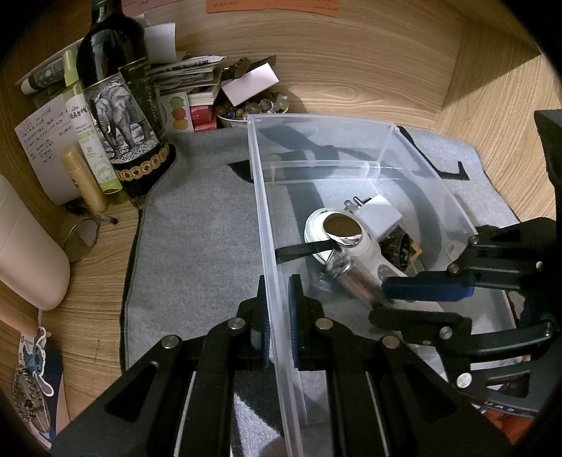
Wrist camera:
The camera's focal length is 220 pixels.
The distance between the lens and the spot at 386,284 is twelve centimetres.
In the real scene, the spot at 386,284 and the spot at 273,116 are separated by seventeen centimetres, point to point.
Seen from the camera, the spot at 163,256 lies at a depth of seventeen centimetres.
The spot at 413,324 lies at a distance from the spot at 430,160 of about thirty-three centimetres.
